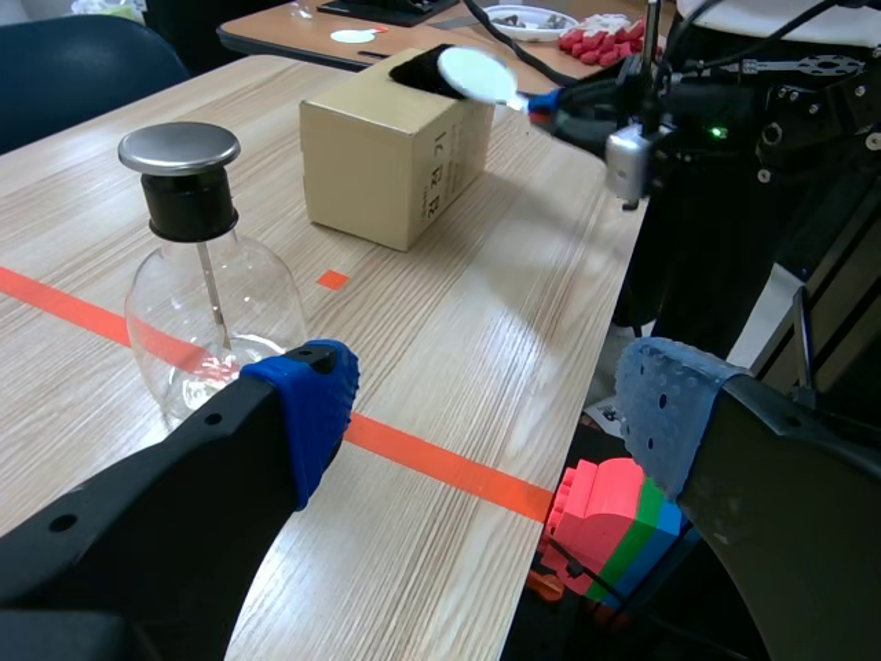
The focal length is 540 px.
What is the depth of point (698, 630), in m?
0.246
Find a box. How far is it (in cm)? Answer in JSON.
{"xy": [391, 153], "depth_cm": 39.9}
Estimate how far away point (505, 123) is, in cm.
65.5
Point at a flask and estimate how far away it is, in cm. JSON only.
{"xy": [208, 318], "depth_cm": 26.5}
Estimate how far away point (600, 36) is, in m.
0.852
